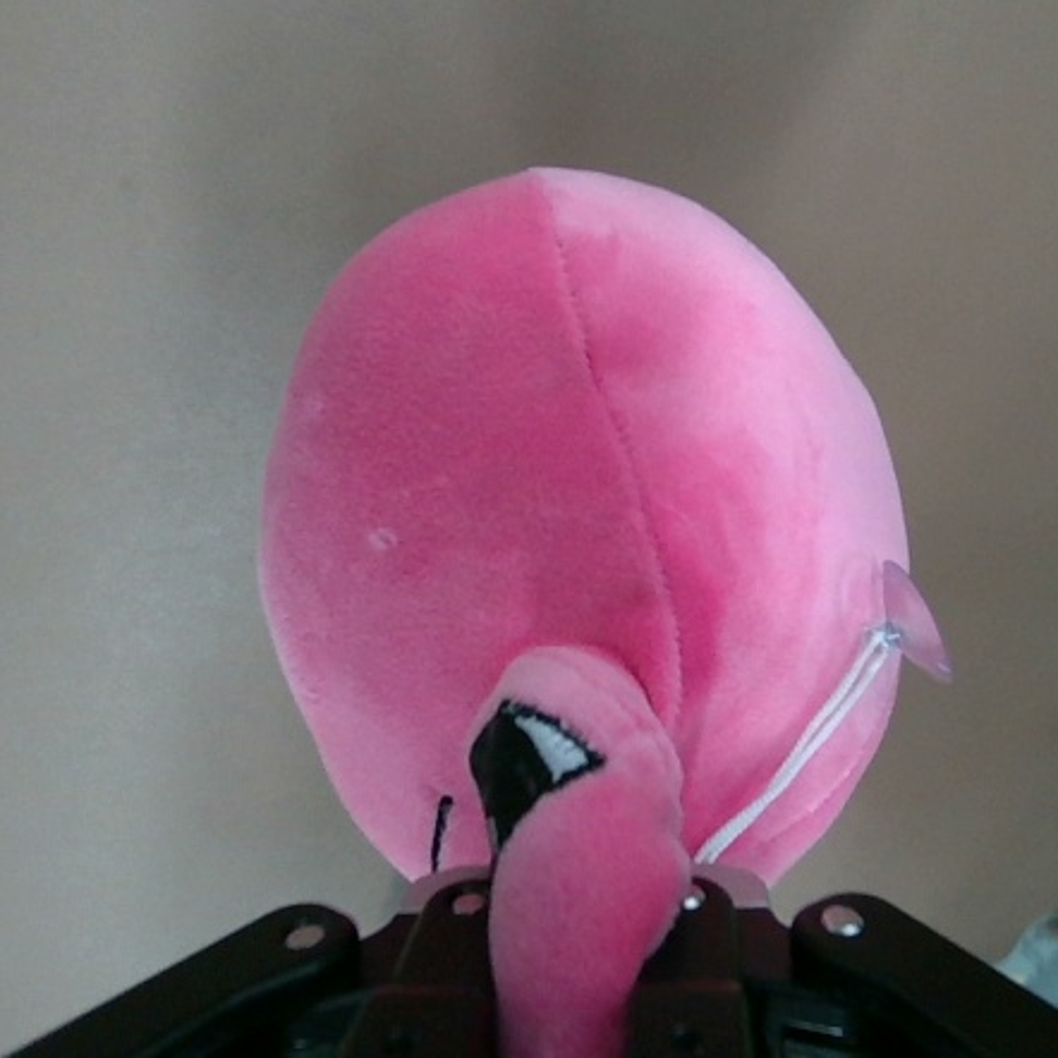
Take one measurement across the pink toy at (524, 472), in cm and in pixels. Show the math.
Real span ≈ 12.6 cm
Edges: (375, 241), (781, 870)
Span in the image = √((781 − 375)² + (870 − 241)²) = 749 px
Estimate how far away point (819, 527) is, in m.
0.151
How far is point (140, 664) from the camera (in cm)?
49.9
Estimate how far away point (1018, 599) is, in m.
0.650
